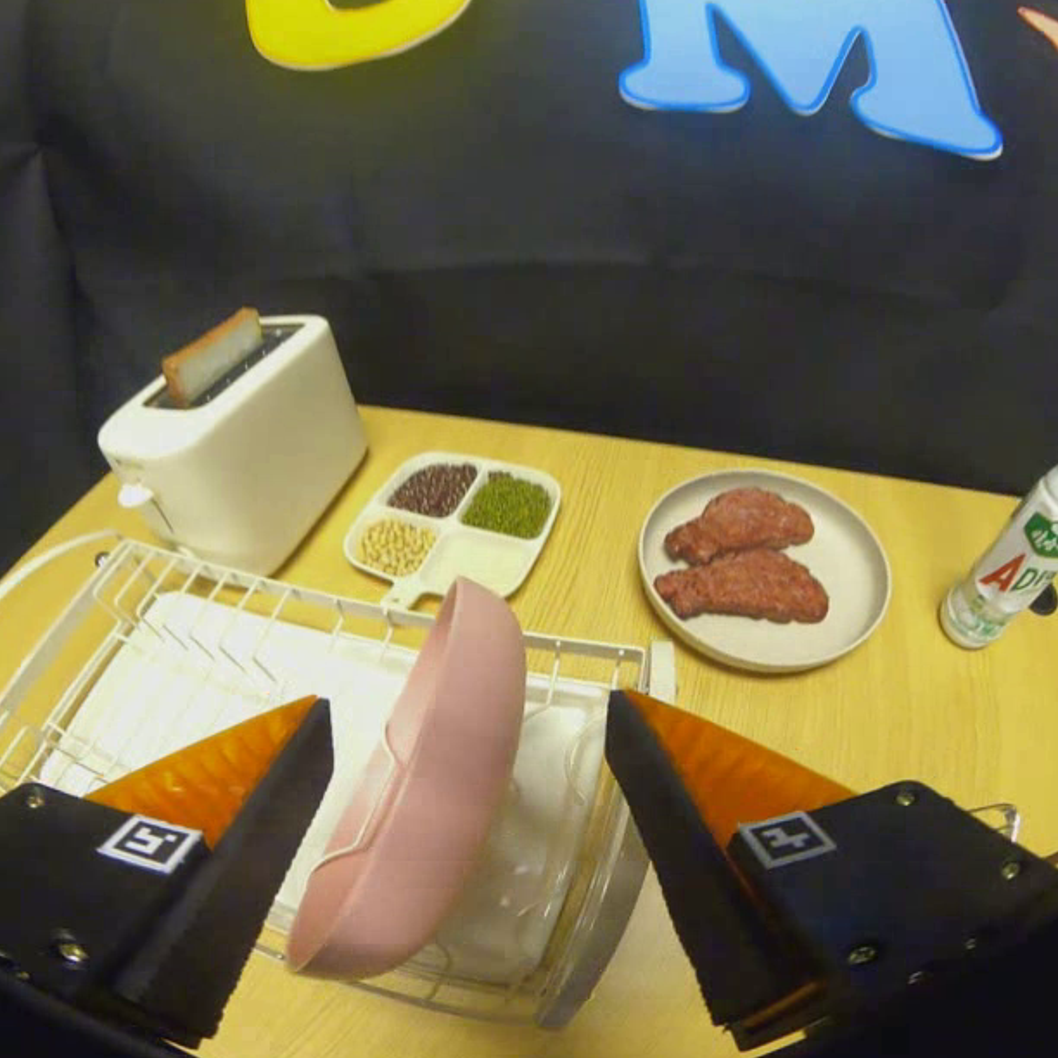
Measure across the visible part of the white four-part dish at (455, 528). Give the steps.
Real size ≈ 17.4 cm
Edge pixels: (350, 529), (550, 529)
Size in the image = 550 - 350 = 200 px
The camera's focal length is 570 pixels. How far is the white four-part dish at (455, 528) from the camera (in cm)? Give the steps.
Depth = focal length × real size / size in the image = 570 × 17.4 / 200 = 49.6 cm
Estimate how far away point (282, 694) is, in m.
0.34
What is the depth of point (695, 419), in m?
0.59
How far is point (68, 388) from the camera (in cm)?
75.9
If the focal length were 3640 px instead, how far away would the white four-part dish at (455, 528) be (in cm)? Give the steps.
Depth = focal length × real size / size in the image = 3640 × 17.4 / 200 = 316.7 cm
